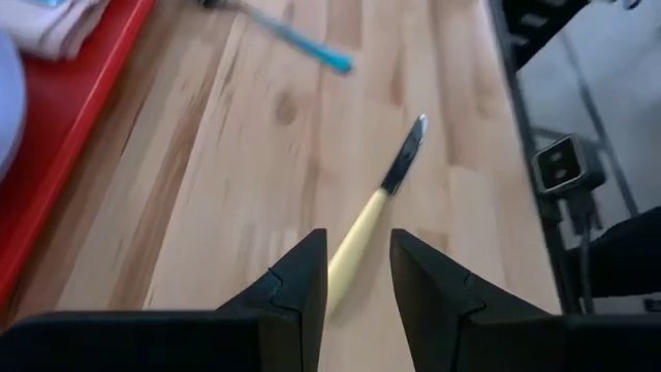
Check whether the red tray located at (x=69, y=86) sits less than 600 millimetres away from the jaw tips. Reply YES or NO. -> YES
Check whether the pale cream utensil handle located at (x=345, y=261) sits less than 200 millimetres away from the jaw tips. Reply YES or NO. -> YES
